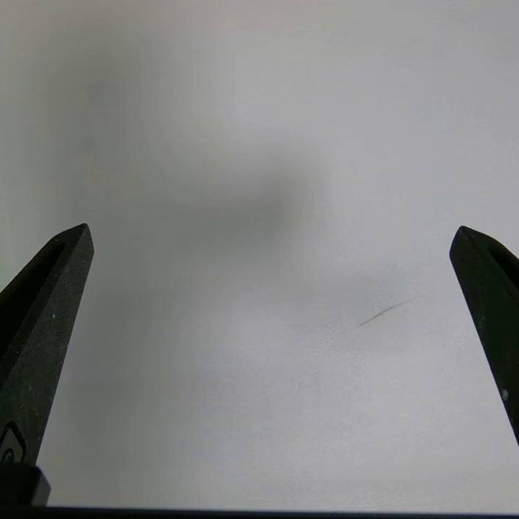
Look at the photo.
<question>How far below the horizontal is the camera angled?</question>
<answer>87°</answer>
